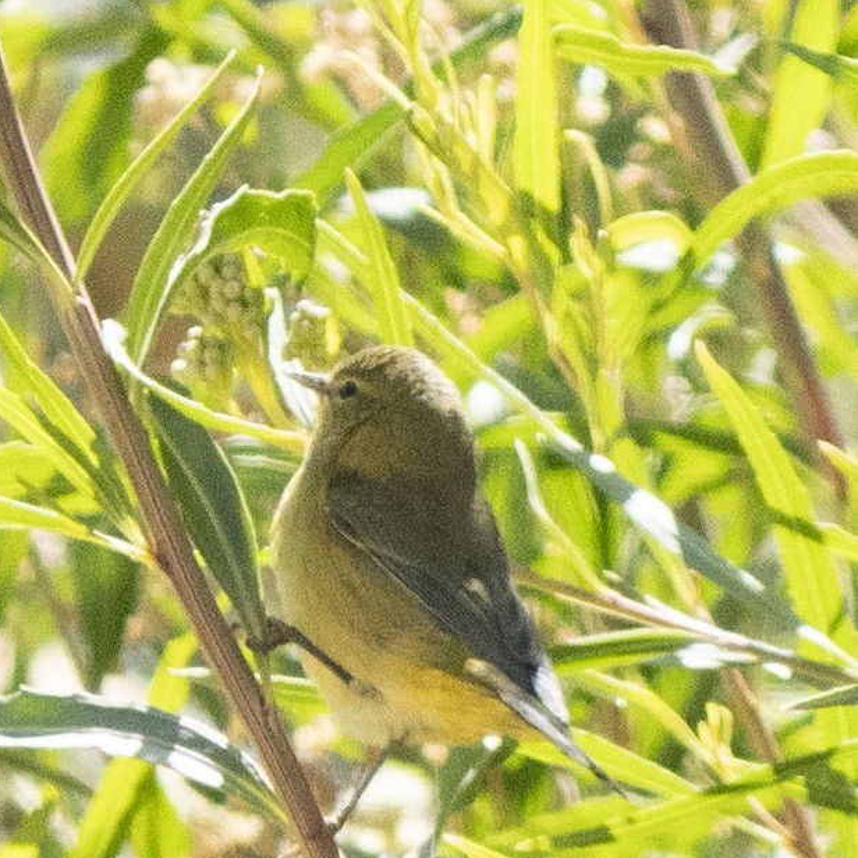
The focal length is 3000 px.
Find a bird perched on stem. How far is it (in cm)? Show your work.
Location: (406, 570)
Endpoints: (341, 358), (465, 743)
Size in the image = sqrt((465 - 341)^2 + (743 - 358)^2) = 404 px
Actual size: about 8.2 cm
Depth = focal length * actual size / size in the image = 3000 * 8.2 / 404 = 60.9 cm
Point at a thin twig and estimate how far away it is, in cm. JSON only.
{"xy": [730, 177], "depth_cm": 56.0}
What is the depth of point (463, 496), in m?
0.607
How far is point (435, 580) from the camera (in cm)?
59.5
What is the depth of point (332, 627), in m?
0.609
